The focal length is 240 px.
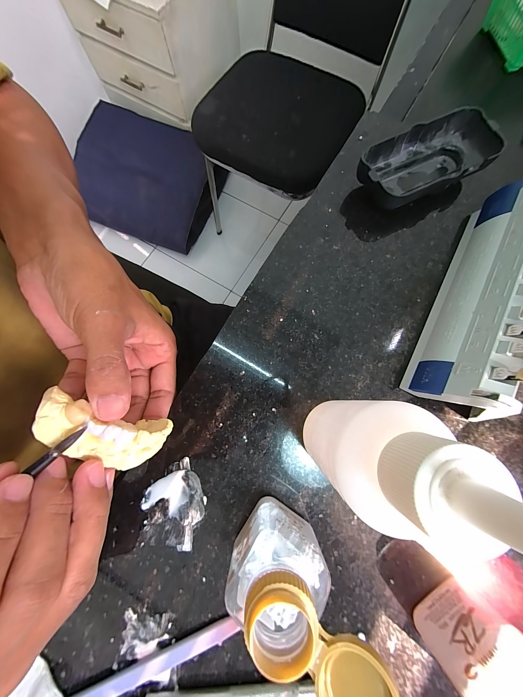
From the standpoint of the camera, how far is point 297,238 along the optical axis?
20.2 cm

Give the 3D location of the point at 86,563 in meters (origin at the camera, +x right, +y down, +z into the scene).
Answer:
(-0.078, 0.095, 0.106)

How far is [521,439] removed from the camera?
0.551 ft

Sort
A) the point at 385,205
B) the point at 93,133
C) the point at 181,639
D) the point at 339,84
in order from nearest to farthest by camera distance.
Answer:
the point at 181,639, the point at 385,205, the point at 339,84, the point at 93,133

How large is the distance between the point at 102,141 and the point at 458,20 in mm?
1253

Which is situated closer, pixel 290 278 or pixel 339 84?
pixel 290 278

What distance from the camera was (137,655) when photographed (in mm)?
144

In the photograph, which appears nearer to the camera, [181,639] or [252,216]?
[181,639]

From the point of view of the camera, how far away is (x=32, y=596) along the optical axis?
0.09 metres

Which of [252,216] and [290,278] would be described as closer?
[290,278]

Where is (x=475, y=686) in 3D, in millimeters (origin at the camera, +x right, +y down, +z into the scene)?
(97, 153, 108)

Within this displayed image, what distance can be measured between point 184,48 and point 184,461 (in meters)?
1.35

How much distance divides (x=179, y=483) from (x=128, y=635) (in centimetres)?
8.9

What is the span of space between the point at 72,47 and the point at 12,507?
5.104ft

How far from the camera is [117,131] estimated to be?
1.02 meters

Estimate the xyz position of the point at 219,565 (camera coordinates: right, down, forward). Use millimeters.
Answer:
(-27, 141, 154)

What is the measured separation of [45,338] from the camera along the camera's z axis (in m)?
0.21

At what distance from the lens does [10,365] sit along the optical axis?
192mm

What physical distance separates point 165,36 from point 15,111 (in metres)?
0.95

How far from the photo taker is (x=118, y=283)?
150 millimetres

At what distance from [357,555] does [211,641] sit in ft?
0.34

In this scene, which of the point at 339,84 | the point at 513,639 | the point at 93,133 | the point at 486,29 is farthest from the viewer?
the point at 93,133

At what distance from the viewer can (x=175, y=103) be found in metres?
0.93
